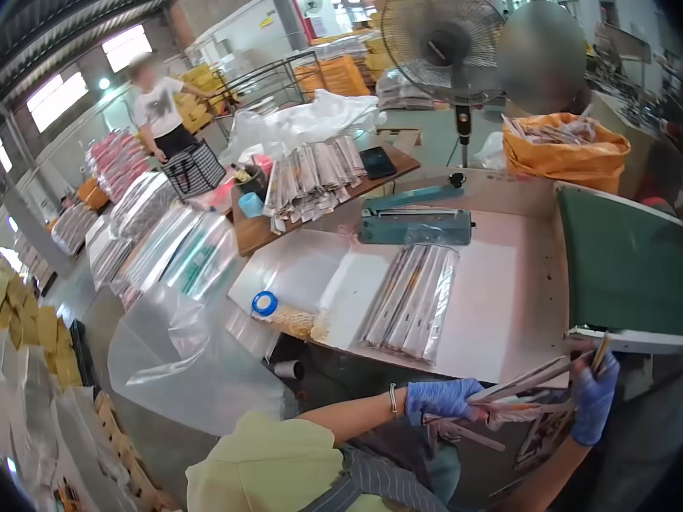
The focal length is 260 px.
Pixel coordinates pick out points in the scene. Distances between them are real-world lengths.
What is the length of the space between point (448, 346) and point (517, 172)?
51.8 centimetres

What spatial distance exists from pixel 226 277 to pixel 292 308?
1.594 feet

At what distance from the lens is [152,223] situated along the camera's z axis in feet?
4.878

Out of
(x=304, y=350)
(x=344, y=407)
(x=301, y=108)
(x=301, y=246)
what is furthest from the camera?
(x=301, y=108)

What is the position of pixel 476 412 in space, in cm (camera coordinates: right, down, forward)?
(19.7, 23.1, 29.6)

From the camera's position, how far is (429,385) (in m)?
0.334

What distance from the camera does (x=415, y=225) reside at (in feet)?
2.216

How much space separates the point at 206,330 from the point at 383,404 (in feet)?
1.336

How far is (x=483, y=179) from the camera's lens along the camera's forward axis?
656 mm

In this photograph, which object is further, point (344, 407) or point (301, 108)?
point (301, 108)

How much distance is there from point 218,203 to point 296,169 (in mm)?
628

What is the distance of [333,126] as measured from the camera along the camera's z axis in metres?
1.522

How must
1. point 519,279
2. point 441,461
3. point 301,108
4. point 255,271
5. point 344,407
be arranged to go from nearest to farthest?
point 344,407, point 441,461, point 519,279, point 255,271, point 301,108

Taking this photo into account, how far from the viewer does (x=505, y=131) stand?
62.9 cm

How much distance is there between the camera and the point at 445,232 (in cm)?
65.2

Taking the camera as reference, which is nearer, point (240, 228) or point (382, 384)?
point (240, 228)

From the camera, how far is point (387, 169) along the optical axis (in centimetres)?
69.4

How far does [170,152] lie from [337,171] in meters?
2.019

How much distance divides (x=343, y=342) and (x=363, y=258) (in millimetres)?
240

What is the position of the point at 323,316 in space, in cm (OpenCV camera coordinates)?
(-4.6, 15.3, 65.6)

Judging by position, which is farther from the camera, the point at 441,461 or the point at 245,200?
the point at 245,200

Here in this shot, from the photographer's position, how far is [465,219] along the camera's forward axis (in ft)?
2.072

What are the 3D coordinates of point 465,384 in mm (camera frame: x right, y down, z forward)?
(181, 190, 319)
